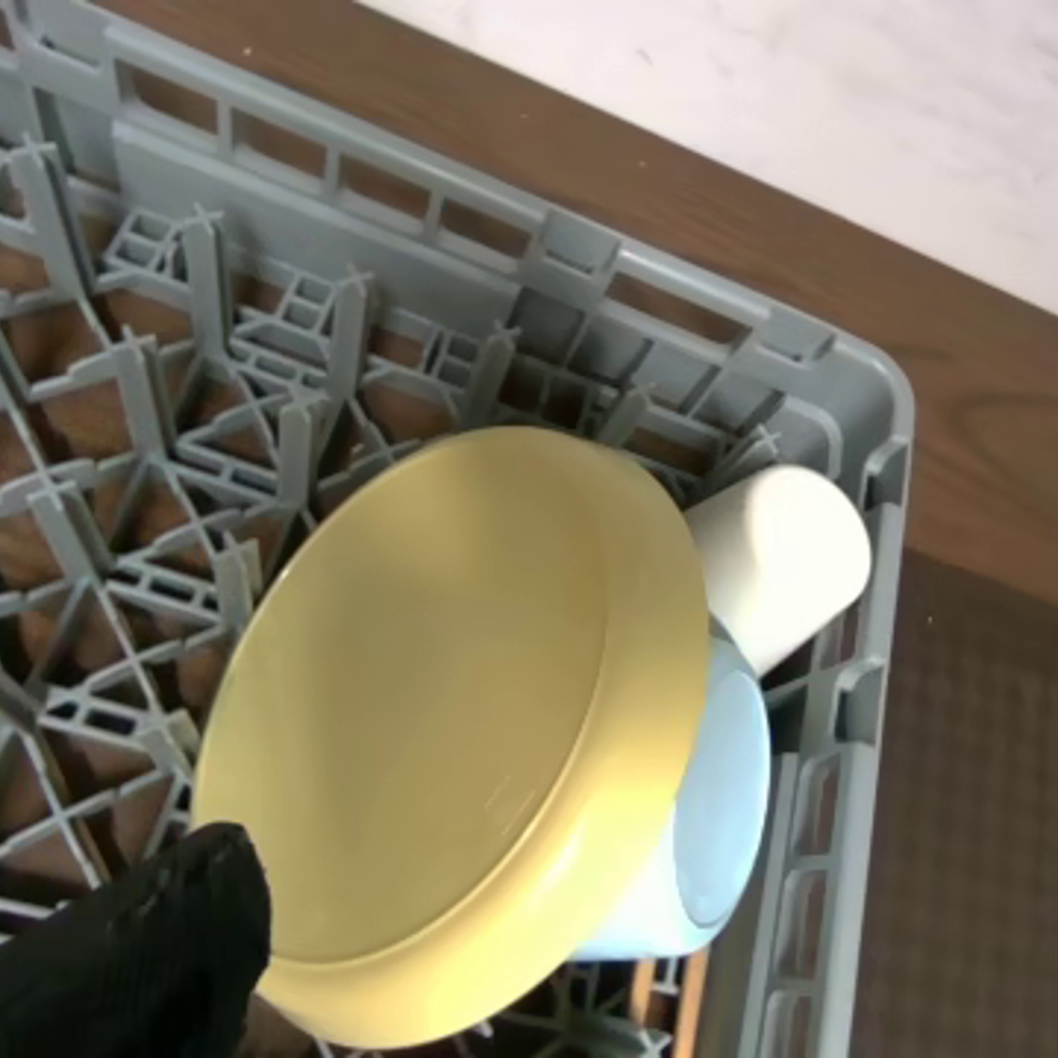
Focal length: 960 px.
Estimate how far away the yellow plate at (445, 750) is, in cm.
24.6
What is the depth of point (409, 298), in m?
0.403
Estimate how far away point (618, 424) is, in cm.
41.4
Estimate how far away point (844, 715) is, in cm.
35.1
